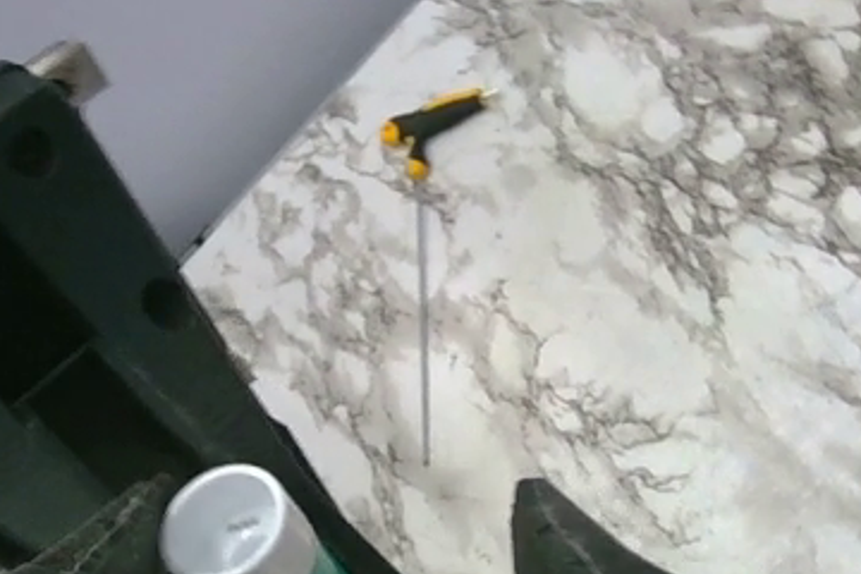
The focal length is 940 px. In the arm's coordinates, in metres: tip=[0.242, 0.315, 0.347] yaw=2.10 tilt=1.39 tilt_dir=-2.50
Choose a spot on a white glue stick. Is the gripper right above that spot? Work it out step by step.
White glue stick: at (240, 544)
Spot straight below the gripper: (346, 500)
Gap right in the picture ≈ -0.003 m
Gap up in the picture ≈ -0.012 m
Picture right, in the arm's axes = (cos(yaw), sin(yaw)) = (cos(2.10), sin(2.10)) = (-0.505, 0.863)
Picture up, in the arm's axes = (-sin(yaw), cos(yaw)) = (-0.863, -0.505)
Move = gap right * picture right + gap up * picture up = -0.003 * (-0.505, 0.863) + (-0.012) * (-0.863, -0.505) = (0.012, 0.003) m
Goal = tip + move = (0.242, 0.315) + (0.012, 0.003) = (0.254, 0.318) m
Distance to move = sqrt(0.012^2 + 0.003^2) = 0.012 m
Lined up (within 0.02 m)? 0.012 < 0.02, so yes
